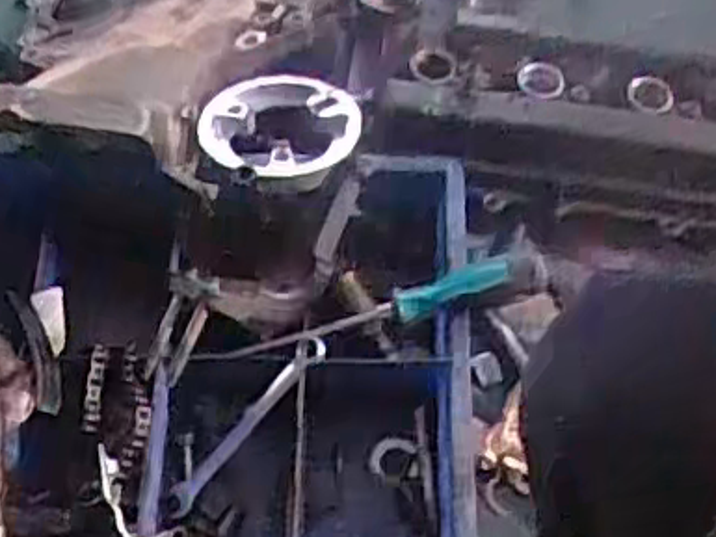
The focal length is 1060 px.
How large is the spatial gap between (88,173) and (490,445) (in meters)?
0.35

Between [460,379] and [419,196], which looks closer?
[460,379]

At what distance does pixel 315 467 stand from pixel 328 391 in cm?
6.1

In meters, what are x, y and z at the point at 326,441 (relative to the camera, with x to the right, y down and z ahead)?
(-0.023, 0.128, 0.780)

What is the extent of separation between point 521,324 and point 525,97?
0.595 feet

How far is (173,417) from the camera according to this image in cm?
74.1

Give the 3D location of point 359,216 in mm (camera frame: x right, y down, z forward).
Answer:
(1, -40, 818)

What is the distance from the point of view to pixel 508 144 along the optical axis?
2.709 feet

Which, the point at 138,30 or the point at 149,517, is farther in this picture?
the point at 138,30

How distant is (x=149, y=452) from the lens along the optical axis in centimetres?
73.6

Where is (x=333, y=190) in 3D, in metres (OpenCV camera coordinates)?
(-0.018, -0.058, 0.787)

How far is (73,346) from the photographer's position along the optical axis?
73.4 centimetres

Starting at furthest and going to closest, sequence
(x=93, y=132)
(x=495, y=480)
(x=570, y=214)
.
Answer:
(x=570, y=214), (x=495, y=480), (x=93, y=132)

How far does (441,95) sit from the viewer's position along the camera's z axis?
82.4 cm

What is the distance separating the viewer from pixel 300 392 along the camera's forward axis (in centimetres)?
76.6

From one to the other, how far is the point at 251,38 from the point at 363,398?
32.2 centimetres

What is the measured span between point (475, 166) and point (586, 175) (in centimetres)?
9.3

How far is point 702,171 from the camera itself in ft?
2.80

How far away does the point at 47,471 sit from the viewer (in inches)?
27.99

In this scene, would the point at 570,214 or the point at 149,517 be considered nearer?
the point at 149,517

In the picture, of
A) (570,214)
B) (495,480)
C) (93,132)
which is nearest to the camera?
(93,132)

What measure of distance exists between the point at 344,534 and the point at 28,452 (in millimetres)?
235

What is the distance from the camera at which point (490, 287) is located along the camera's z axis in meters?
0.73
